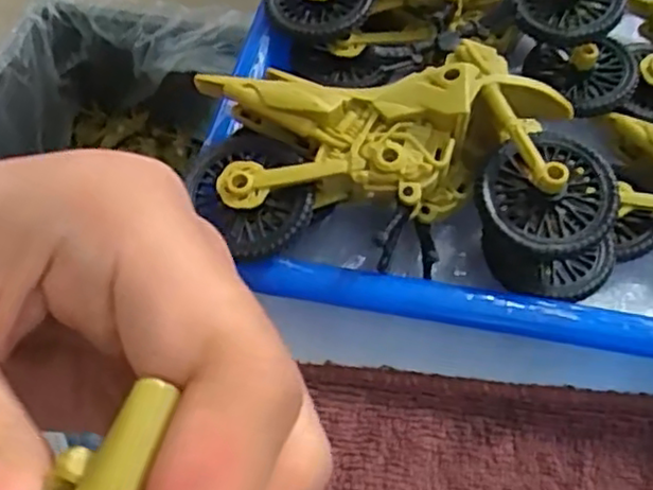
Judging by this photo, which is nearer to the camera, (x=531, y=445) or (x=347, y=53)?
(x=531, y=445)

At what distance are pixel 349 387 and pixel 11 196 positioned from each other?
123 mm

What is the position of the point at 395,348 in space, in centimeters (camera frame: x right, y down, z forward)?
(2.0, 3.0, 20.4)

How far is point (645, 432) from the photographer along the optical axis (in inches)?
7.83

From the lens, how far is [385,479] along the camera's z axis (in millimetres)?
194

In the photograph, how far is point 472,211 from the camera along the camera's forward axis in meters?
0.225

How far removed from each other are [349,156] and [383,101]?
20 millimetres

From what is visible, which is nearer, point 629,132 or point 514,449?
point 514,449

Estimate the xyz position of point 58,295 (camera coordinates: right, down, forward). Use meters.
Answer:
(-0.041, 0.008, 0.111)

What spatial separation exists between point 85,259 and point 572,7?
0.634 ft

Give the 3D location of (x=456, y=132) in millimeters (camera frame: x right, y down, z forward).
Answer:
(37, -32, 200)

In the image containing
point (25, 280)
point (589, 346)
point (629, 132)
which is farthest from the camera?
point (629, 132)

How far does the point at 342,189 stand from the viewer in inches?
7.94

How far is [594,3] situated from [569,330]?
0.380 ft

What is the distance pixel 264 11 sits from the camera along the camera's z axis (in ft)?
0.815

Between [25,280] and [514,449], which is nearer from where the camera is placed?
[25,280]

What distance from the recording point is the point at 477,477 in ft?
0.640

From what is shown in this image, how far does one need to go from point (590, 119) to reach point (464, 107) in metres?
0.071

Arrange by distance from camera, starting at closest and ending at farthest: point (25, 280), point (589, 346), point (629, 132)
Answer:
point (25, 280), point (589, 346), point (629, 132)

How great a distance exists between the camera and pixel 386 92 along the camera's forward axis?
20.5 cm

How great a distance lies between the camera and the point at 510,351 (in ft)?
0.647

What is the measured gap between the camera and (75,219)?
104mm

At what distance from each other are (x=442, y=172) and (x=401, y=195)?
0.014 metres
